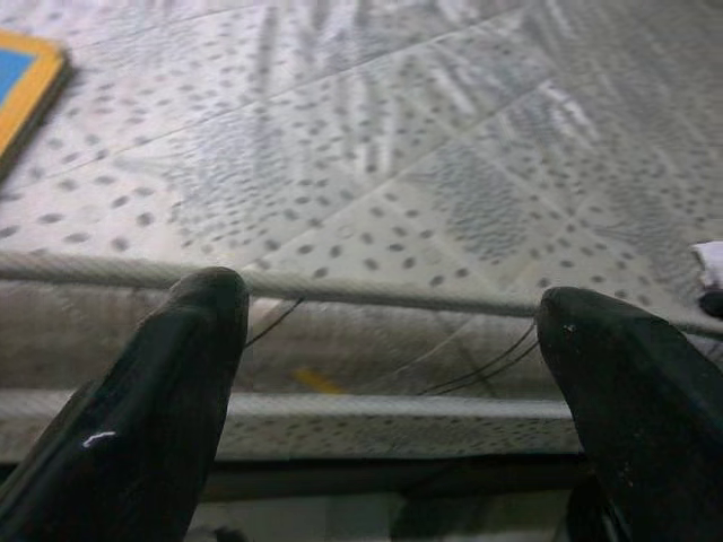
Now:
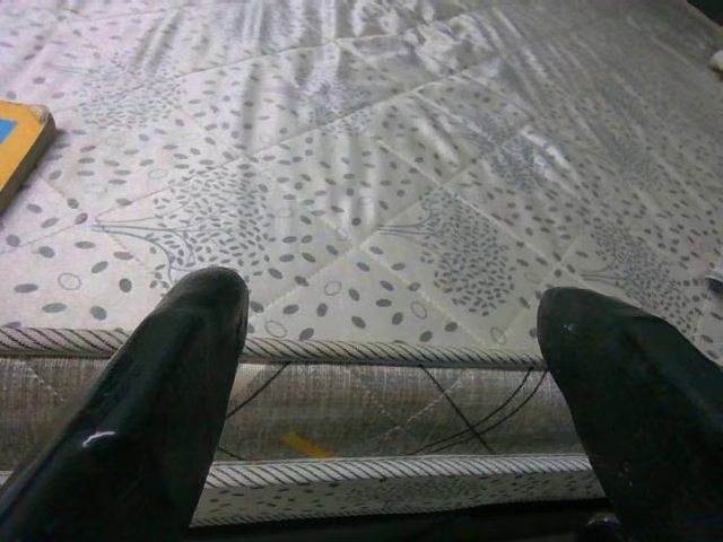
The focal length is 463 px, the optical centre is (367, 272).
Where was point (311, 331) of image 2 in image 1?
[325, 270]
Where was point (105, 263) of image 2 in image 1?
[126, 198]
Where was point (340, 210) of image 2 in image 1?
[355, 157]
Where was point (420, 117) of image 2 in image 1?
[439, 68]
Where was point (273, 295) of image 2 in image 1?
[289, 235]
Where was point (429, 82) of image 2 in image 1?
[449, 33]
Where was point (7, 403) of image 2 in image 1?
[36, 325]
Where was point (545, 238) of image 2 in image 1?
[559, 193]
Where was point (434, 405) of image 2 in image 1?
[442, 347]
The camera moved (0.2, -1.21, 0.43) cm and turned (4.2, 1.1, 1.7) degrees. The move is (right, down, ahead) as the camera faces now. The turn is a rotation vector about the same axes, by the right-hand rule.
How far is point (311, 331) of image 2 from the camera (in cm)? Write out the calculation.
Same point in image 1: (325, 270)
Lens distortion: small
With the camera's turn undone = (325, 270) rotated by (-4.2, -1.1, -1.7) degrees = (316, 305)
Shift in y = 305 − 331 = -26 px
Pixels from centre = 305 − 272 = 33 px
Depth = (focal length × move down − pixels from centre × move ahead) / shift = (463 × (-1.21) − 33 × 0.43) / (-26) = (-560.23 − 14.19) / (-26) = -574.42 / (-26) = 22.1 cm
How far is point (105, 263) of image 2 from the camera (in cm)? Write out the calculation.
Same point in image 1: (126, 198)
Lens distortion: small
With the camera's turn undone = (126, 198) rotated by (-4.2, -1.1, -1.7) degrees = (115, 239)
Shift in y = 239 − 263 = -24 px
Pixels from centre = 239 − 272 = -33 px
Depth = (focal length × move down − pixels from centre × move ahead) / shift = (463 × (-1.21) − (-33) × 0.43) / (-24) = (-560.23 − (-14.19)) / (-24) = -546.04 / (-24) = 22.8 cm
